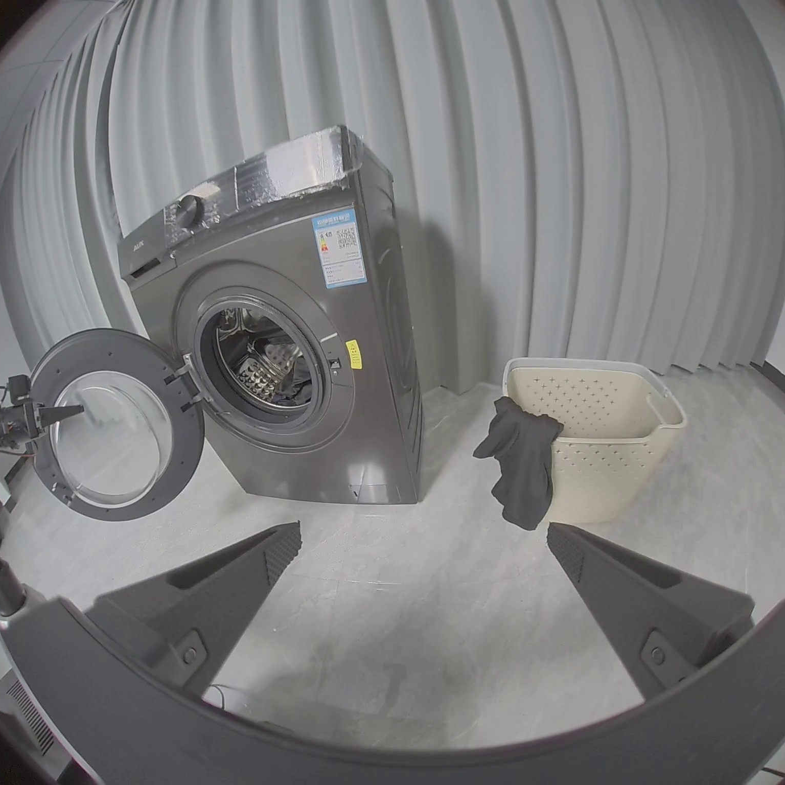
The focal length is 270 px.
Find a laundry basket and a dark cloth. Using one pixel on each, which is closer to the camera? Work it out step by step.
Laundry basket: at (620, 415), depth ≈ 62.7 cm
Dark cloth: at (521, 437), depth ≈ 44.1 cm
Depths: 44.1 < 62.7
Closer to the camera: dark cloth
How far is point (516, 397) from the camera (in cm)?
68.4
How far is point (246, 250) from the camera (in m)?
0.356
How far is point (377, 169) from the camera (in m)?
0.418
